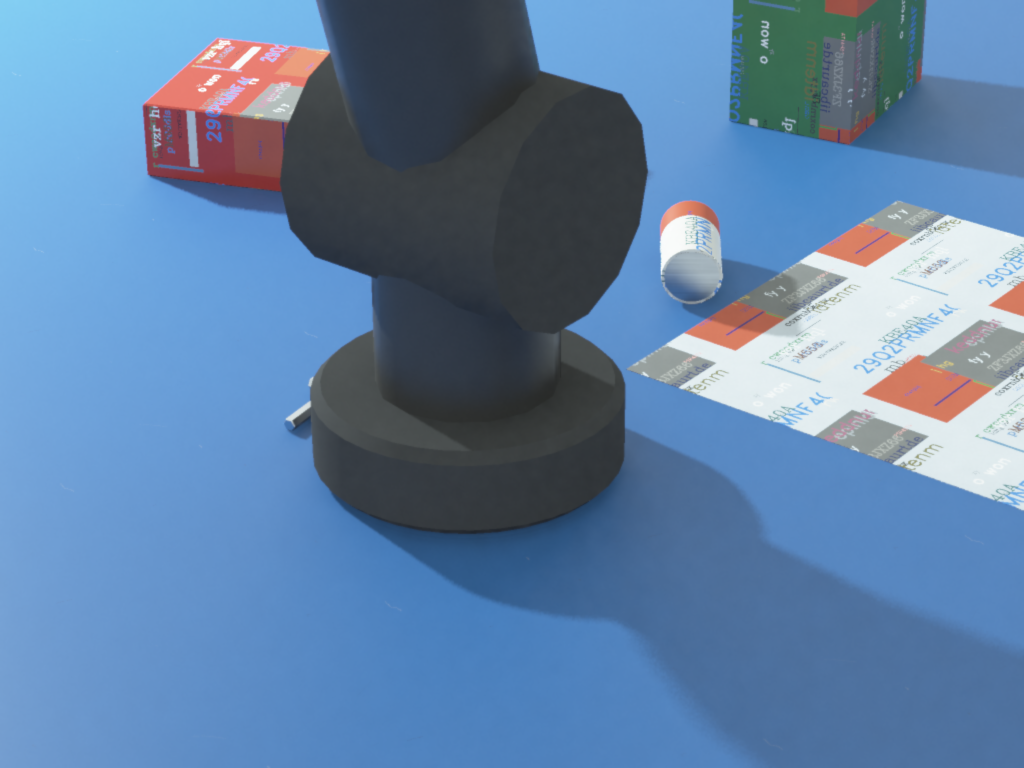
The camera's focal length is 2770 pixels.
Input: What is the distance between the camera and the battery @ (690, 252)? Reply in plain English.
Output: Close to 46.0 inches.
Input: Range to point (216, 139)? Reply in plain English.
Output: 50.5 inches.
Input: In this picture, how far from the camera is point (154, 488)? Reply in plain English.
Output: I'd estimate 41.2 inches.
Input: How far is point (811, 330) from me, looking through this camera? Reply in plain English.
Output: Its depth is about 45.6 inches.
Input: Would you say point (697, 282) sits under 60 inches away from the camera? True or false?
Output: true
